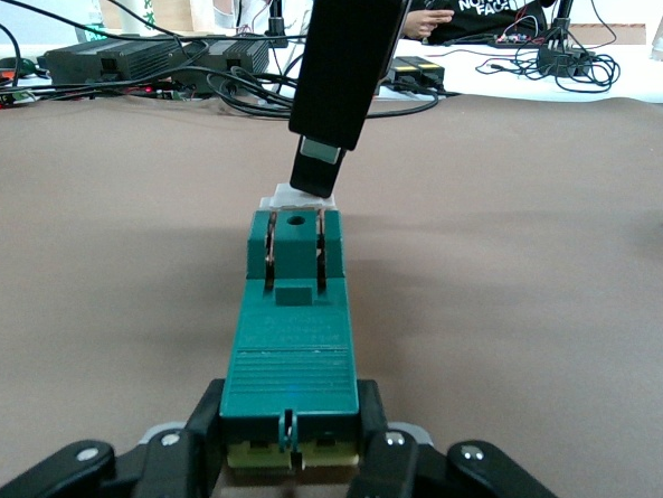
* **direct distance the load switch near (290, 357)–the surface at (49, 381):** 10.9cm
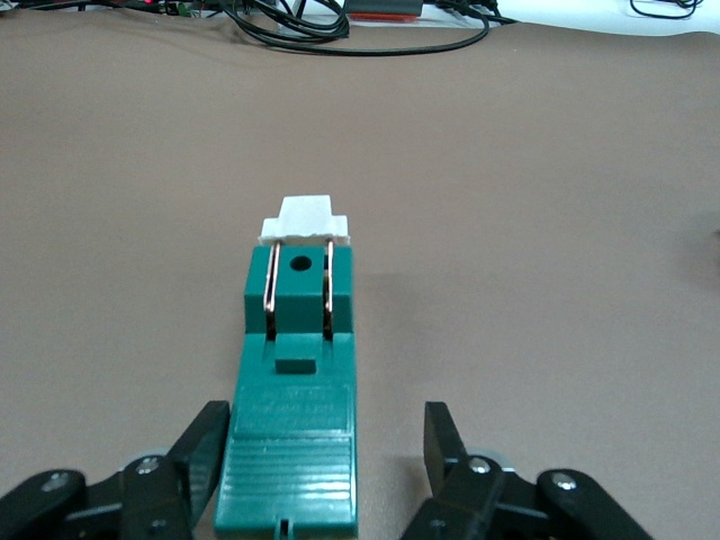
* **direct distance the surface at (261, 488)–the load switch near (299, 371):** 4.1cm
